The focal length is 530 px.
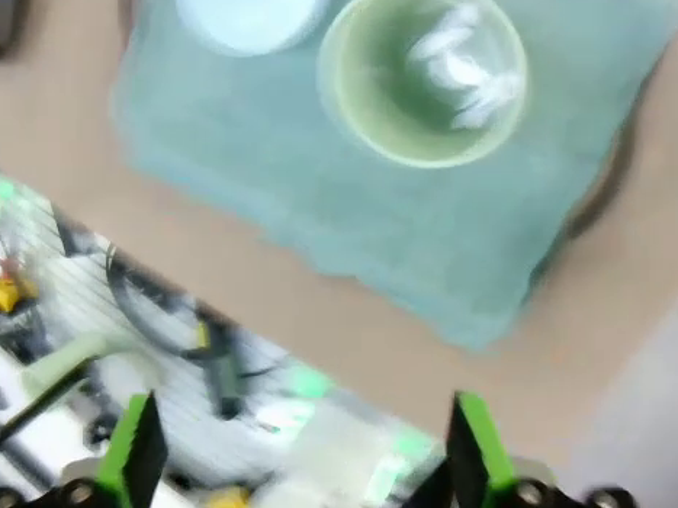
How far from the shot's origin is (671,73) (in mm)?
312

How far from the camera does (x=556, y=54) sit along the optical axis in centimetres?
33.4

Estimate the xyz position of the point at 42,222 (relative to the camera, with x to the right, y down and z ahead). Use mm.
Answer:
(-506, -58, 804)

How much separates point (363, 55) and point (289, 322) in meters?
0.316

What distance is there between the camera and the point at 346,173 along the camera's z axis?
16.45 inches

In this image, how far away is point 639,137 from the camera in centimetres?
33.8

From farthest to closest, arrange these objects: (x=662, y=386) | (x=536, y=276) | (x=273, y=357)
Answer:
(x=662, y=386)
(x=273, y=357)
(x=536, y=276)

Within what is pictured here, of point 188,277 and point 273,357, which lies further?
point 273,357

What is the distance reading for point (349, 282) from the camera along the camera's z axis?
0.470 m

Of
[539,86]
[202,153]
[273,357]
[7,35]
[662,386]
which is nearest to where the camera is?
[539,86]

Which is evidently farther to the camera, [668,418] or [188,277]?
[668,418]

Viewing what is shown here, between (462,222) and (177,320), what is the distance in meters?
0.510

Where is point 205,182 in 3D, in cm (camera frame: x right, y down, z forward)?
(-11.7, -6.4, 45.3)

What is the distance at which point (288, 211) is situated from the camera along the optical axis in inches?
16.95

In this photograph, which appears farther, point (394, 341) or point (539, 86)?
point (394, 341)

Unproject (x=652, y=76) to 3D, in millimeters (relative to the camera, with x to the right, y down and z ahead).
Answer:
(227, -128, 318)

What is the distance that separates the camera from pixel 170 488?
90.1 centimetres

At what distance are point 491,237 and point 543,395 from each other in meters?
0.159

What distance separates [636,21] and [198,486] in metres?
1.008

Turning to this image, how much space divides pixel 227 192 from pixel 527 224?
250 mm

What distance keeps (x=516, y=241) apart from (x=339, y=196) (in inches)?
5.67

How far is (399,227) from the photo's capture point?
41.4cm

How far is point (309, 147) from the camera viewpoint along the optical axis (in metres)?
0.420
